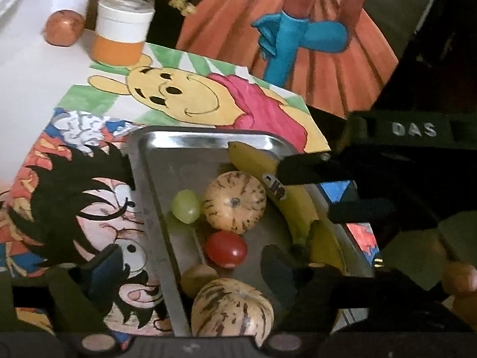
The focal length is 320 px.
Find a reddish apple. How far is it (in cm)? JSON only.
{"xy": [63, 28], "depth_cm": 43.3}
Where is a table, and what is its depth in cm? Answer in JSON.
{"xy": [21, 83], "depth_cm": 35.0}
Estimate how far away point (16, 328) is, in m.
0.059
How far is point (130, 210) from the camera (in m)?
0.261
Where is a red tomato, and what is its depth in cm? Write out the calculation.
Pixel: (225, 249)
Edge pixels: (205, 241), (245, 257)
Size in pixels = √((245 − 205)² + (257 − 241)²) = 43 px
True size ≈ 3.3 cm
Distance from the camera = focal length × true size / size in pixels = 320 × 3.3 / 43 = 24.6 cm
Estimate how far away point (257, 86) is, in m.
0.546
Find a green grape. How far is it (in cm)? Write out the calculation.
Pixel: (185, 205)
Edge pixels: (175, 195), (198, 218)
Size in pixels = √((198 − 175)² + (218 − 195)²) = 33 px
True size ≈ 2.7 cm
Distance from the camera = focal length × true size / size in pixels = 320 × 2.7 / 33 = 26.2 cm
